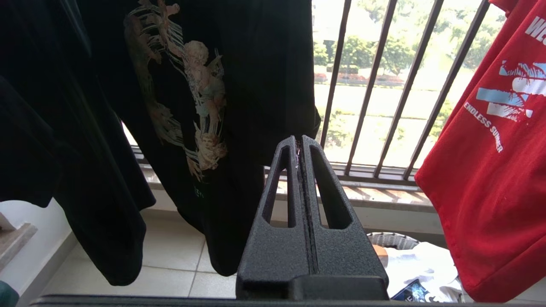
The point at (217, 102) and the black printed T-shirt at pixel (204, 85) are 1.8 centimetres apart.
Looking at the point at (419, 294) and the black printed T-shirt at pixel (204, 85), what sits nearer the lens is the black printed T-shirt at pixel (204, 85).
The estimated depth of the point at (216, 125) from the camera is 23.5 centimetres.
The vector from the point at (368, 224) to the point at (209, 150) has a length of 122.9 centimetres.
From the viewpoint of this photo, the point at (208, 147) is 24.1 centimetres away.
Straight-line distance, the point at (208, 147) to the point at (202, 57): 7.4 centimetres.
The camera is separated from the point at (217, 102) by 23.0 centimetres.
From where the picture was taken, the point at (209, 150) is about 24.2 centimetres away.
